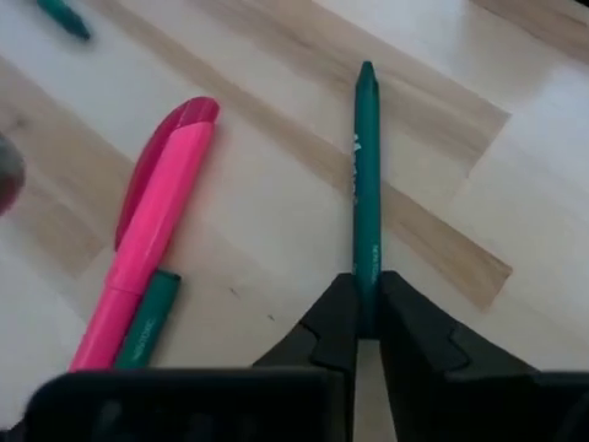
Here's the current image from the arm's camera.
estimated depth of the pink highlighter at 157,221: 0.107 m
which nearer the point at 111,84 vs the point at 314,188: The point at 314,188
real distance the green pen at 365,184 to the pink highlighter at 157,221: 0.055 m
